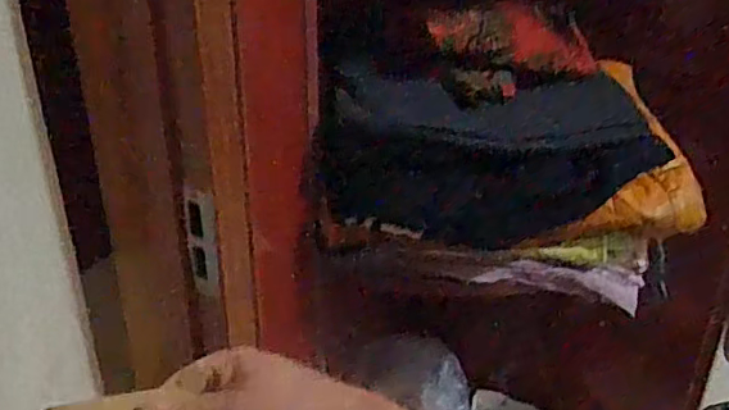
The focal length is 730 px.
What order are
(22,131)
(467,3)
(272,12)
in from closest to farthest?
(22,131) < (272,12) < (467,3)

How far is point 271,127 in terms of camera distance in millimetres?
836

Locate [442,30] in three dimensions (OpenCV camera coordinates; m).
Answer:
(0.094, -0.212, 0.881)

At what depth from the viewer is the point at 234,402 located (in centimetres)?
38.2

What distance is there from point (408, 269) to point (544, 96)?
0.27 metres

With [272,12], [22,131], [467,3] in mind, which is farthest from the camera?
[467,3]

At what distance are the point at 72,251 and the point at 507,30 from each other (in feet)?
1.83

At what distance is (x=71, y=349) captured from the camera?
0.81 meters

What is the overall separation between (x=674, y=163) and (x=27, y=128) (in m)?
0.73

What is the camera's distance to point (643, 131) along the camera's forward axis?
88.9cm

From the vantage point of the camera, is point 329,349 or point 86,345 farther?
point 329,349

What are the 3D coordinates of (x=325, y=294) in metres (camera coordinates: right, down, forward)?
(-0.050, 0.113, 0.922)

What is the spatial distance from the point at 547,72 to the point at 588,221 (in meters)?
0.19

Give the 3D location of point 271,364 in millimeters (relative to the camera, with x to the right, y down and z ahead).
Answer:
(-51, 87, 395)

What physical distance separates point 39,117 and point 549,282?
2.053 feet

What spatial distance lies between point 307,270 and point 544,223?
304mm

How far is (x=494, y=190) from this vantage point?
3.019 ft

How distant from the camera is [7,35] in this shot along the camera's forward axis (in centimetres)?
64.9

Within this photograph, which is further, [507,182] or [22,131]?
[507,182]

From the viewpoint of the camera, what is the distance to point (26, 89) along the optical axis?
26.77 inches

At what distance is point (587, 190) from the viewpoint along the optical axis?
0.90 metres

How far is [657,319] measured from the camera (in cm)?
119.9

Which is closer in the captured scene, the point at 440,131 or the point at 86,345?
the point at 86,345
